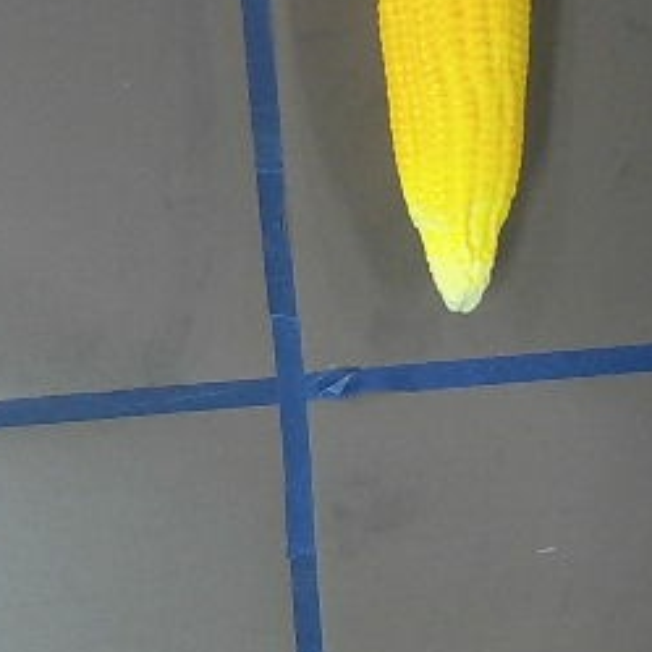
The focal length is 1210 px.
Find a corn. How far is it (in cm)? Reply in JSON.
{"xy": [451, 58], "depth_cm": 37.4}
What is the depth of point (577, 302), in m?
0.432
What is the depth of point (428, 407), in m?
0.439
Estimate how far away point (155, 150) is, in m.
0.419
